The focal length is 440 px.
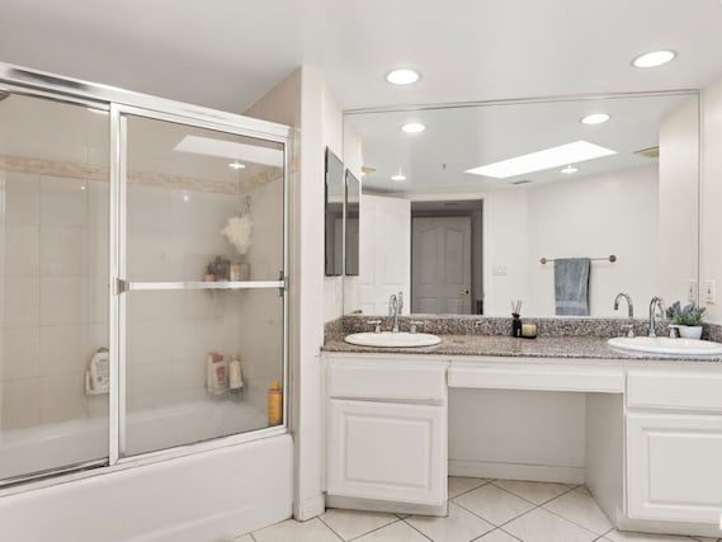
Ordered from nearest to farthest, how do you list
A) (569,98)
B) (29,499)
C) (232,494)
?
(29,499), (232,494), (569,98)

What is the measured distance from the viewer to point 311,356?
213 centimetres

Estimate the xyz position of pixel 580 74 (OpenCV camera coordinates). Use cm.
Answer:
(107, -96, 209)

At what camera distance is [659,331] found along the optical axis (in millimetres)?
2326

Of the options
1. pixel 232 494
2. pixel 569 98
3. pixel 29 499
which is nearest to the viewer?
pixel 29 499

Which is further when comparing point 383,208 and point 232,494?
point 383,208

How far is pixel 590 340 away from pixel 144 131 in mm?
2421

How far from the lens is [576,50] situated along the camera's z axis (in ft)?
6.11

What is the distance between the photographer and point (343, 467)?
2.11 meters

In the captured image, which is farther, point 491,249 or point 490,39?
point 491,249

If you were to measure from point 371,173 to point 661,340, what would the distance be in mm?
1835

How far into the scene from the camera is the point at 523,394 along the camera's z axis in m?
2.48

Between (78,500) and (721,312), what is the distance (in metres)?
2.93

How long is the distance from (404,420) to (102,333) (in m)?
1.44

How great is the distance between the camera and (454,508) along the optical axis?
85.4 inches

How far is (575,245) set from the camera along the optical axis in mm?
2474

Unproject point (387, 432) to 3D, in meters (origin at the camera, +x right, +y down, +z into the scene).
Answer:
(0.13, 0.77, 2.06)

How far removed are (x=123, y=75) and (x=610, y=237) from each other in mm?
2752

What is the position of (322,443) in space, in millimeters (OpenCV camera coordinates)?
(-186, 852, 2156)

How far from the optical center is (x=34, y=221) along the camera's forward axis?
2241 millimetres

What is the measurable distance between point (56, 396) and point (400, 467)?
5.68ft

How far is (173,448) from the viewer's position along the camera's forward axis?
6.24 ft

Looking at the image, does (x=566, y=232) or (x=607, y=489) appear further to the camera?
(x=566, y=232)
